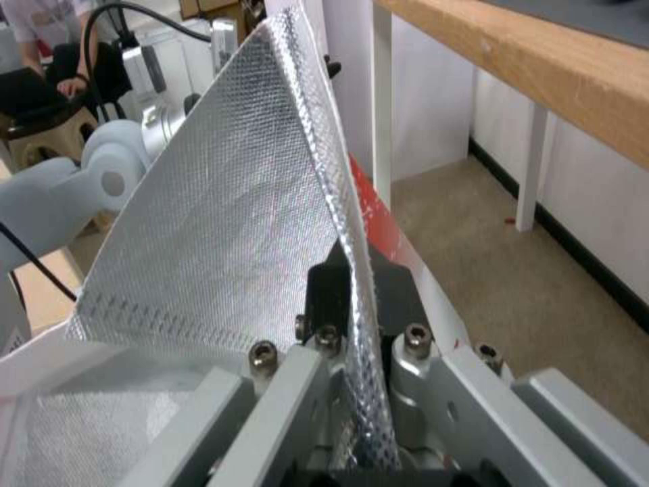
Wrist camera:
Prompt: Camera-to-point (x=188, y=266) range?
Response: Estimated at 6.5 in.

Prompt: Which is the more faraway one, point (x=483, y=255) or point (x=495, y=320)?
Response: Probably point (x=483, y=255).

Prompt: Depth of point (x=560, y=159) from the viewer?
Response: 40.5 in, roughly.

